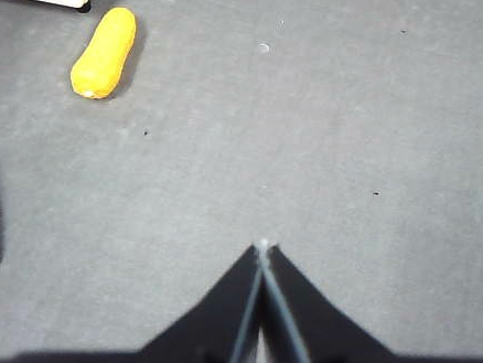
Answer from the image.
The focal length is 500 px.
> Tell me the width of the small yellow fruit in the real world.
1.6 inches
